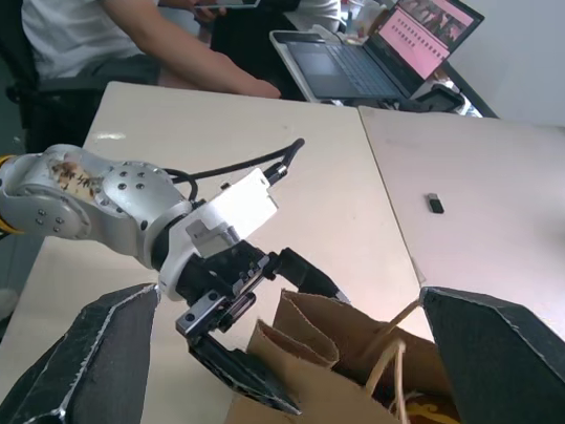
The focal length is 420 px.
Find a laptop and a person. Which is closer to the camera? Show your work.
Laptop: pixel (391, 53), depth ≈ 103.1 cm
Person: pixel (140, 41), depth ≈ 81.0 cm
Comparison: 81.0 < 103.1
Answer: person
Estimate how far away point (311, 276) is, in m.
0.281
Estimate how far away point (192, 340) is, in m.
0.232
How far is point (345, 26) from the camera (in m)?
1.194
